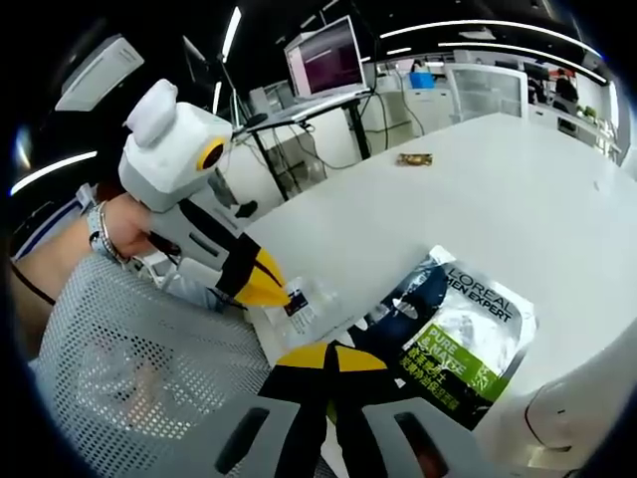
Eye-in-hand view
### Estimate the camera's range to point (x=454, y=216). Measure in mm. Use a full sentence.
The distance from the camera to point (x=454, y=216) is 203mm.

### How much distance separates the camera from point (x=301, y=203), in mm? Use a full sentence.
In this image, the depth of point (x=301, y=203) is roughly 325mm.

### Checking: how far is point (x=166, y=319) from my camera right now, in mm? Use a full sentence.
In camera coordinates, point (x=166, y=319) has a depth of 117mm.

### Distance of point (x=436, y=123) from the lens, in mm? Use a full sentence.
Point (x=436, y=123) has a depth from the camera of 2084mm.

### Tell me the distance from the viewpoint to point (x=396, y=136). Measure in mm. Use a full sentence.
Point (x=396, y=136) has a depth from the camera of 2728mm.

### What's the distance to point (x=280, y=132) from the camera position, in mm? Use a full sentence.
The scene depth at point (x=280, y=132) is 1458mm.

